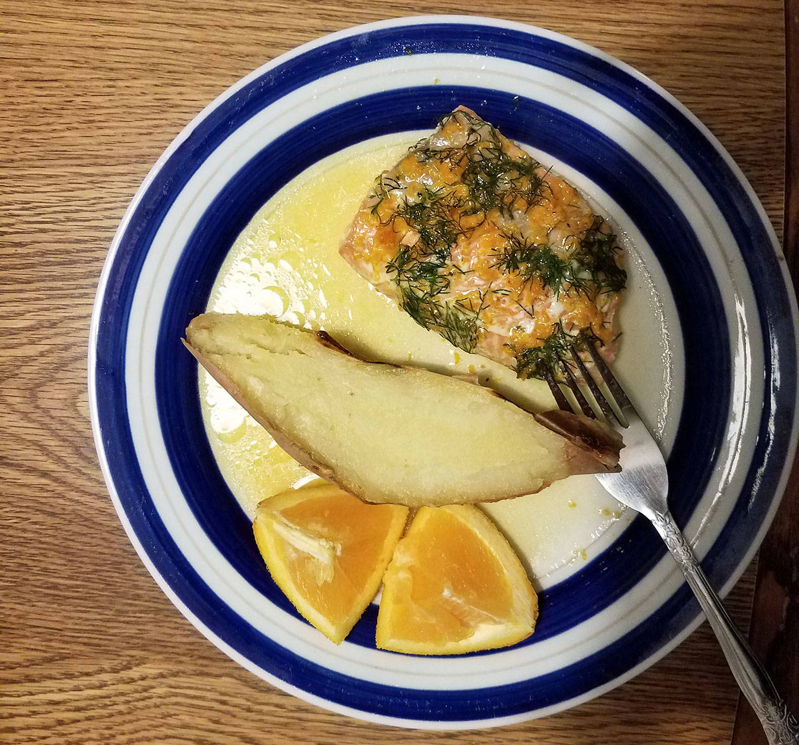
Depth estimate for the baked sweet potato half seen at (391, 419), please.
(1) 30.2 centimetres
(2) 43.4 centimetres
1
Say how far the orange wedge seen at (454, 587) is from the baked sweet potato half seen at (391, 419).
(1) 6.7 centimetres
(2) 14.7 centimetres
1
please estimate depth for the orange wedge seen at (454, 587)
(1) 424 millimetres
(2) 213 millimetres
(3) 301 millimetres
3
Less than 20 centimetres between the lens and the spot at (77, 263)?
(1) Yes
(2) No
2
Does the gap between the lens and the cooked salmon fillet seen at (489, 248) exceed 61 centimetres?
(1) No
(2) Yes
1
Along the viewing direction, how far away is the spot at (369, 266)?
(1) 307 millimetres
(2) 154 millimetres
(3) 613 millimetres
1
